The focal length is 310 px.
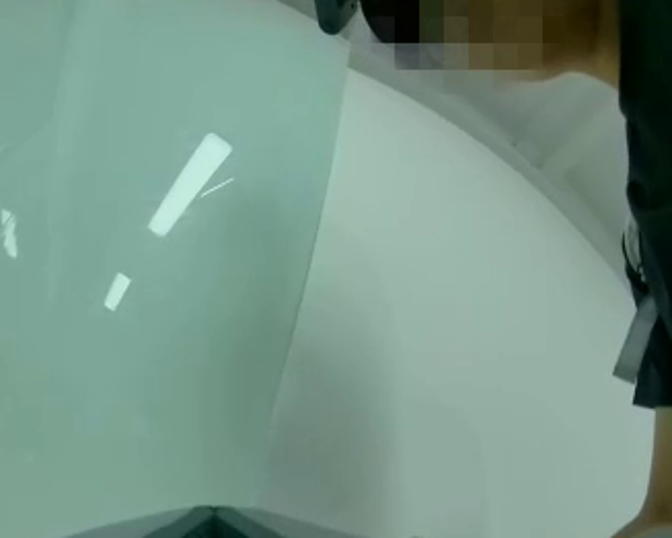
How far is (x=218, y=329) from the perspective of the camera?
36.0 cm

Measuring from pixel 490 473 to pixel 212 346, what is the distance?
1.559 feet

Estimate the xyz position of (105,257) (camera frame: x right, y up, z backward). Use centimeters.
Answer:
(-29.5, 3.2, -34.1)

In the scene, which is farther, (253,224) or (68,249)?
(253,224)

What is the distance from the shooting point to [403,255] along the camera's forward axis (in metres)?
0.58

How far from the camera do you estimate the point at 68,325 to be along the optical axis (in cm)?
27.3

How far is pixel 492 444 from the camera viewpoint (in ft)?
1.54

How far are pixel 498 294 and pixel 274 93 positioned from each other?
639mm

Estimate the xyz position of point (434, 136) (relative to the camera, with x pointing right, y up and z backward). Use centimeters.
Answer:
(29.0, 37.8, -94.2)

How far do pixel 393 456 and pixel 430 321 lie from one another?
0.23 meters

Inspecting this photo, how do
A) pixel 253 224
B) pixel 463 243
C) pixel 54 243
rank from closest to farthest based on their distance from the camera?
pixel 54 243 → pixel 253 224 → pixel 463 243

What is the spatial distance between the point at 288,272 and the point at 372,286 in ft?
0.45

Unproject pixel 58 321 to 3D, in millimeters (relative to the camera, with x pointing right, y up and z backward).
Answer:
(-324, -45, -269)

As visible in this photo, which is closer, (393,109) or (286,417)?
(286,417)

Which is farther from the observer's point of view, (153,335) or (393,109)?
(393,109)

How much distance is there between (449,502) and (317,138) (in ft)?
2.25

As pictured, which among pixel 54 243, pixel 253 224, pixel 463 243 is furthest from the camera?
pixel 463 243

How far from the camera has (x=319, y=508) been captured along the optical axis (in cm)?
30.0

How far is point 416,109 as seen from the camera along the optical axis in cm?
99.4

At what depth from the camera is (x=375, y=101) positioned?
0.89 m

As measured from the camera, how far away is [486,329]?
23.29 inches

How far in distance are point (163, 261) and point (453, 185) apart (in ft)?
2.31

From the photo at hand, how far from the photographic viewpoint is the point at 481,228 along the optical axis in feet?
2.54
